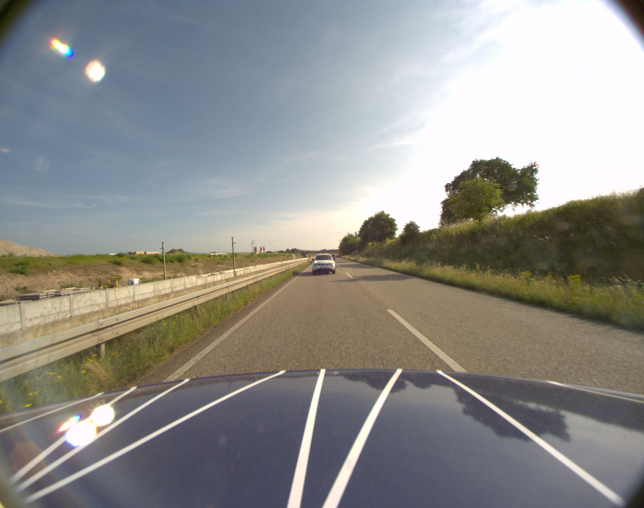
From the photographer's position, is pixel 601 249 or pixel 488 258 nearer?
pixel 601 249

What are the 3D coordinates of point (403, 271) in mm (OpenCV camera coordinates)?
(5768, 1046, 16164)

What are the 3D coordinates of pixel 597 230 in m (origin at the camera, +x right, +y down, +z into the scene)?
(11.59, -1.08, 9.54)

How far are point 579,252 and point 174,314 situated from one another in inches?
539

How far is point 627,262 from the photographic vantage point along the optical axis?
7.31 metres

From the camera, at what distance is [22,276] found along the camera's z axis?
114ft

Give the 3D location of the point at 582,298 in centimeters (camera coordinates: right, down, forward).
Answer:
(608, 98, 531)

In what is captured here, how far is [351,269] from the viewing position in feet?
69.6

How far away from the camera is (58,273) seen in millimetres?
39222

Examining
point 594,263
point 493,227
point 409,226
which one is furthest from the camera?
point 409,226

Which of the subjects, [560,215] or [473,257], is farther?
[473,257]

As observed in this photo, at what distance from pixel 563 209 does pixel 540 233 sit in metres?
2.26

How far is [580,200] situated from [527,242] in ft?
11.3

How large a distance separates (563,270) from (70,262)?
67.8 meters

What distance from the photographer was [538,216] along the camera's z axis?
13001 mm

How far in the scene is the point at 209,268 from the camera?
78.5 metres

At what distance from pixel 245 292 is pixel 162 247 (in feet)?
144

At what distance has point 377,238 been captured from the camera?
151 feet

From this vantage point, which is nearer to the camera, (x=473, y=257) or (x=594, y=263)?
(x=594, y=263)

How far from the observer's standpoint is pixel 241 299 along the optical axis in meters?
7.65

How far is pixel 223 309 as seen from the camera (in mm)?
6073

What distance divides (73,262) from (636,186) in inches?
2805

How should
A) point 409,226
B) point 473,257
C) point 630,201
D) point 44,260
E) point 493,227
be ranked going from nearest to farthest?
point 630,201 < point 473,257 < point 493,227 < point 409,226 < point 44,260
